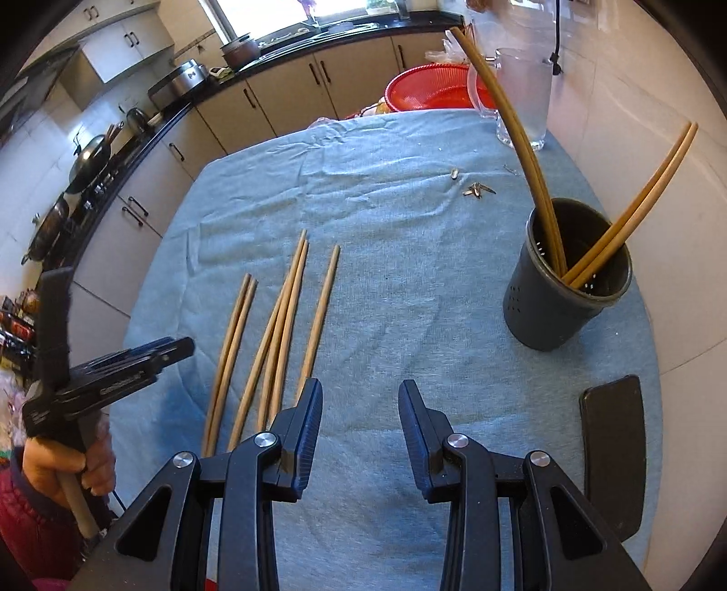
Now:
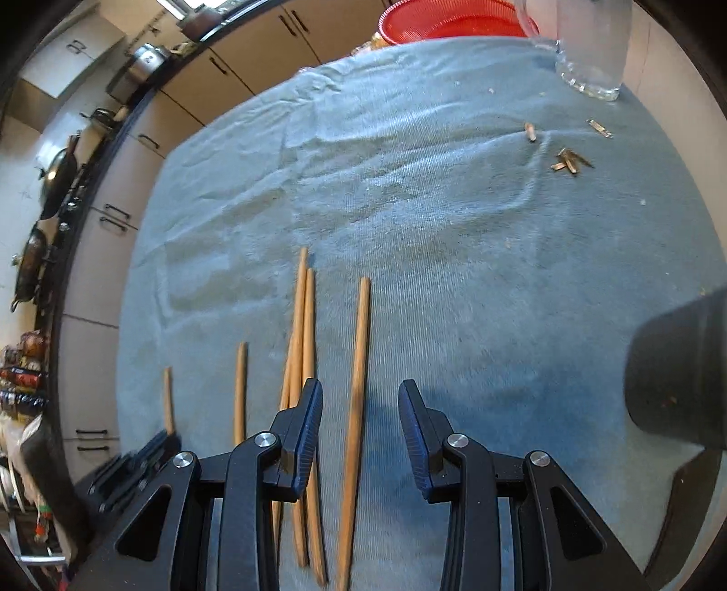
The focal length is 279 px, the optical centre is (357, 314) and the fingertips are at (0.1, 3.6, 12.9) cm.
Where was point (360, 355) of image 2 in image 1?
[327, 284]
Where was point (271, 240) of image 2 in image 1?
[284, 226]
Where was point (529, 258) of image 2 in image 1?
[435, 239]
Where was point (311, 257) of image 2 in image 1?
[308, 235]
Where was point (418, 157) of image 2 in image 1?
[380, 188]
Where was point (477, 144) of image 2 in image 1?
[418, 181]
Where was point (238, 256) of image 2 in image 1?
[261, 234]
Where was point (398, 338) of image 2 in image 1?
[351, 278]
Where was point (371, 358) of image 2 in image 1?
[334, 287]
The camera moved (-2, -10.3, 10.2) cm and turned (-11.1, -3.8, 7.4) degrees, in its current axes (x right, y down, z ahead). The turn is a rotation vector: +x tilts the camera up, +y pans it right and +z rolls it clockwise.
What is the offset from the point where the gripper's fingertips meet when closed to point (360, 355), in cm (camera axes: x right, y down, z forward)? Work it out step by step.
In image 1: (327, 284)
Lens distortion: small
With the camera's turn undone = (327, 284) rotated by (11.1, 3.8, -7.4) degrees = (337, 231)
Disparity in y = 231 - 355 = -124 px
Pixels from centre = 231 - 314 = -83 px
Depth = (focal length × move down - pixels from centre × move ahead) / disparity = (279 × (-10.3) - (-83) × 10.2) / (-124) = (-2873.7 - (-846.6)) / (-124) = -2027.1 / (-124) = 16.3 cm
Right of the camera = (x - centre x) × depth / focal length = (360 - 357) × 16.3 / 279 = 0.2 cm
Down from the camera = (y - centre y) × depth / focal length = (355 - 314) × 16.3 / 279 = 2.4 cm
From the fingertips = (right, down, depth) - fingertips = (0.2, 2.4, 16.3) - (0.1, 3.6, 12.9) = (0.1, -1.2, 3.4) cm
If I closed now, would that point be between the fingertips? no
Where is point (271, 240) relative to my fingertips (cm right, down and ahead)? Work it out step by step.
In image 1: (284, 226)
Lens distortion: small
With the camera's turn undone = (284, 226) rotated by (11.1, 3.8, -7.4) degrees = (283, 174)
Disparity in y = 174 - 240 = -66 px
Pixels from centre = 174 - 314 = -140 px
Depth = (focal length × move down - pixels from centre × move ahead) / disparity = (279 × (-10.3) - (-140) × 10.2) / (-66) = (-2873.7 - (-1428)) / (-66) = -1445.7 / (-66) = 21.9 cm
Right of the camera ≈ -7.1 cm
Down from the camera ≈ -6.2 cm
From the fingertips = (right, down, depth) - fingertips = (-7.1, -6.2, 21.9) - (0.1, 3.6, 12.9) = (-7.2, -9.8, 9.0) cm
If I closed now, would that point be between the fingertips? no
